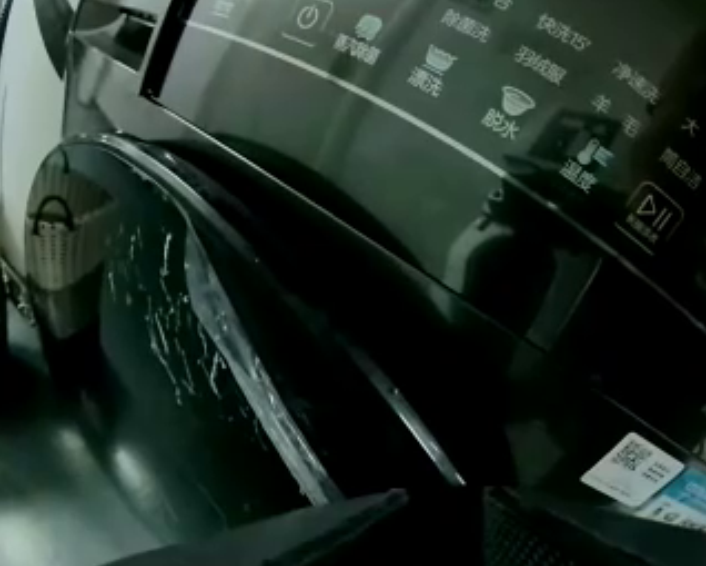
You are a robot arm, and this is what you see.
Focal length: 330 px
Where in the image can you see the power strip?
I'd need a view that shows the power strip, and this one doesn't.
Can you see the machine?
Yep
